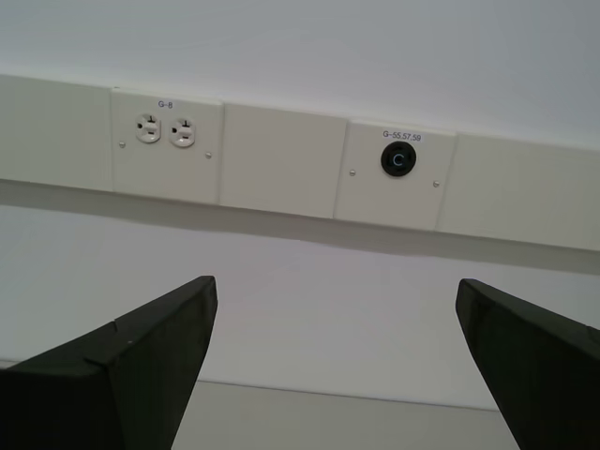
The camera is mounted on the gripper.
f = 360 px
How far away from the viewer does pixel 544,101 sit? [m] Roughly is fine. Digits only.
0.46
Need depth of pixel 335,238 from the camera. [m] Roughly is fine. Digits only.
0.52
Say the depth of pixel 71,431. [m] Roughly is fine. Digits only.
0.05
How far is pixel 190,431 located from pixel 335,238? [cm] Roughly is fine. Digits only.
33
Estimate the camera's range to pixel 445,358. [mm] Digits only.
586
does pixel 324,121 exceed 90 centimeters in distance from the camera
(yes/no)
no
